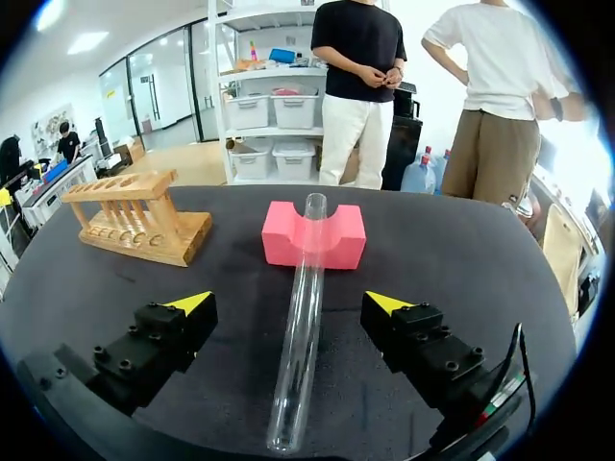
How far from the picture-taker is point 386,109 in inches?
32.70

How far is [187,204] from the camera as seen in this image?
25.4 cm

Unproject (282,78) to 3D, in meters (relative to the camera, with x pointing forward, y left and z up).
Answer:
(1.184, 0.087, 1.044)

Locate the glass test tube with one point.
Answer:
(300, 316)

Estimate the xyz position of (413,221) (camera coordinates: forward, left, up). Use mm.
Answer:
(221, -146, 3)

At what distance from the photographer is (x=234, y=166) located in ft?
5.002

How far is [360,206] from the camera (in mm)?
244

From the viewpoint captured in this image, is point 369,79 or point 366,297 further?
point 369,79

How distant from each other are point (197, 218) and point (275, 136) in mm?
1546

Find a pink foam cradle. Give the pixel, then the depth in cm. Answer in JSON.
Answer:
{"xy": [345, 246], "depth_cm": 15.3}

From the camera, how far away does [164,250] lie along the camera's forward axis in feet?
0.546

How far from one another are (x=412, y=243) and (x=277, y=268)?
0.143 m

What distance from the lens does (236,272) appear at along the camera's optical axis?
16.9 cm

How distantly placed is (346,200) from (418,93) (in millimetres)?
1861

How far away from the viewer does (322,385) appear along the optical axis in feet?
0.314

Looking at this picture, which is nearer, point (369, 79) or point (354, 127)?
point (369, 79)

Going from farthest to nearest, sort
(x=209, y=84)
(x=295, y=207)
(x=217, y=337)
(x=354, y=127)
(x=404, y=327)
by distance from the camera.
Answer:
1. (x=209, y=84)
2. (x=354, y=127)
3. (x=295, y=207)
4. (x=217, y=337)
5. (x=404, y=327)

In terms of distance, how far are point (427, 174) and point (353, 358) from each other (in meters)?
1.460

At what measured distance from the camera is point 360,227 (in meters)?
0.154
